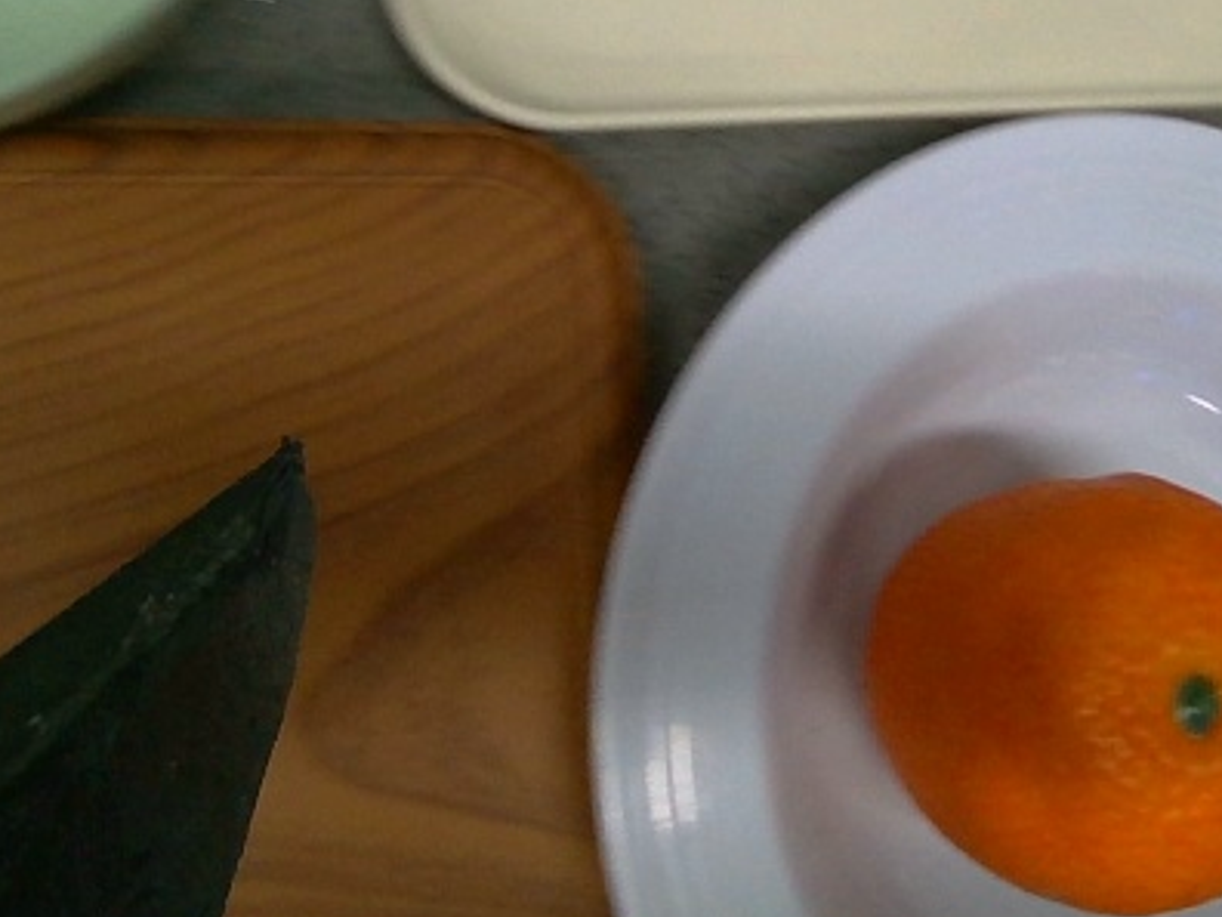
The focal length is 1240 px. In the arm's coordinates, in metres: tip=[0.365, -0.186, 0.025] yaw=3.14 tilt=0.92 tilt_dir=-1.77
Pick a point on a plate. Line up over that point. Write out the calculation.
Plate: pixel (720, 606)
Spot straight below the gripper: (561, 642)
Offset right in the image ~ 0.024 m
Offset up in the image ~ 0.005 m
Image right, in the arm's axes = (cos(yaw), sin(yaw)) = (cos(3.14), sin(3.14)) = (-1.000, 0.002)
Image up, in the arm's axes = (-sin(yaw), cos(yaw)) = (-0.002, -1.000)
Move = offset right * image right + offset up * image up = 0.024 * (-1.000, 0.002) + 0.005 * (-0.002, -1.000) = (-0.024, -0.005) m
Goal = tip + move = (0.365, -0.186) + (-0.024, -0.005) = (0.341, -0.191) m
Length of the move = sqrt((-0.024)**2 + (-0.005)**2) = 0.025 m
Already lined up (within 0.02 m)? 0.025 >= 0.02, so no
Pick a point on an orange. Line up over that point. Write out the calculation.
Orange: pixel (1093, 686)
Spot straight below the gripper: (561, 642)
Offset right in the image ~ 0.070 m
Offset up in the image ~ -0.009 m
Image right, in the arm's axes = (cos(yaw), sin(yaw)) = (cos(3.14), sin(3.14)) = (-1.000, 0.002)
Image up, in the arm's axes = (-sin(yaw), cos(yaw)) = (-0.002, -1.000)
Move = offset right * image right + offset up * image up = 0.070 * (-1.000, 0.002) + (-0.009) * (-0.002, -1.000) = (-0.070, 0.009) m
Goal = tip + move = (0.365, -0.186) + (-0.070, 0.009) = (0.295, -0.177) m
Length of the move = sqrt((-0.070)**2 + 0.009**2) = 0.071 m
Already lined up (within 0.02 m)? 0.071 >= 0.02, so no
